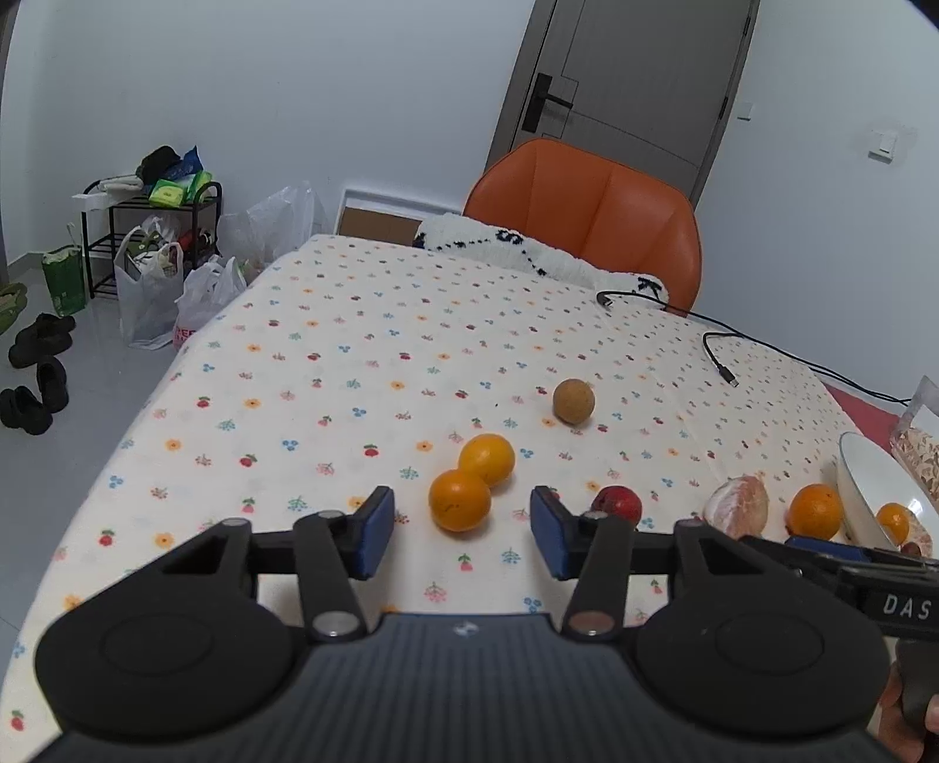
If the photo were rotated 90 degrees clockwise, would the tiny orange fruit at (458, 496) appear below or above the peeled pink segment?
above
With the photo rotated by two full turns, is the peeled pink segment to the left or right of the tiny orange fruit at (458, 496)?
right
